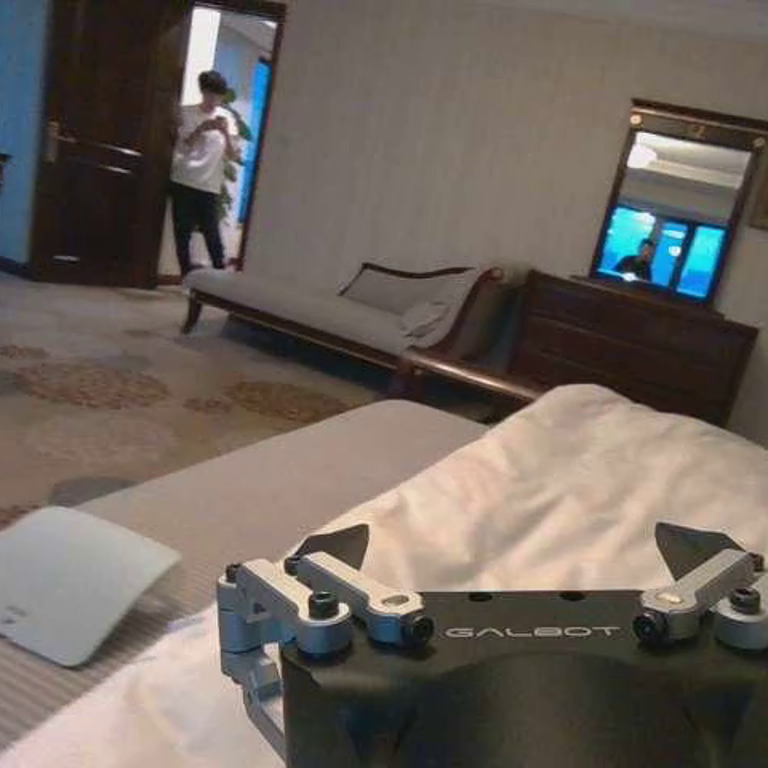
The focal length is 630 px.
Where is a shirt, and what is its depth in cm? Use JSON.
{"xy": [197, 167], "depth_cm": 440.8}
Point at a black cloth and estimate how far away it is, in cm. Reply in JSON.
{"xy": [194, 207], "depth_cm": 453.9}
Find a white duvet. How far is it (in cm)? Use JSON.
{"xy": [552, 503], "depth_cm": 84.0}
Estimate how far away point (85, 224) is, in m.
4.11
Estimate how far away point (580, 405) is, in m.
1.51
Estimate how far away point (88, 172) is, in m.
4.02
